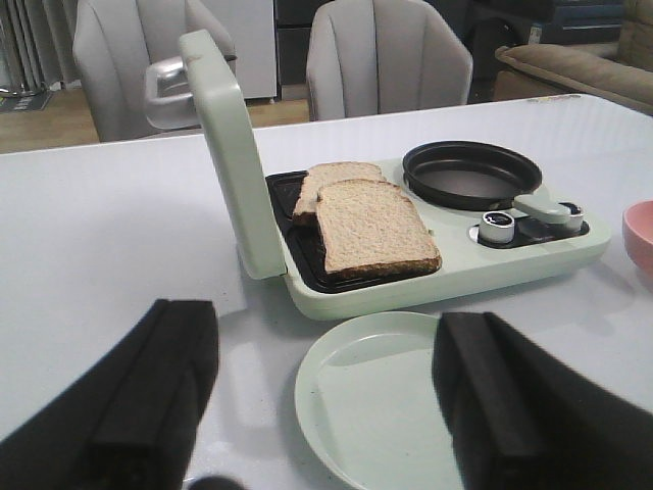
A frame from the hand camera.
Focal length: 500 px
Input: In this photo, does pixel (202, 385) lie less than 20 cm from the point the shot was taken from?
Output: yes
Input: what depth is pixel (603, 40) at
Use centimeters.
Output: 199.2
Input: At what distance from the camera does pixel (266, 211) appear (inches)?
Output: 14.5
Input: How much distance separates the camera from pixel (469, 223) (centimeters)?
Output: 53.9
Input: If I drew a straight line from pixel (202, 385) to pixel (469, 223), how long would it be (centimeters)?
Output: 47.5
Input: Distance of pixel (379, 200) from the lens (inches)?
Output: 20.6
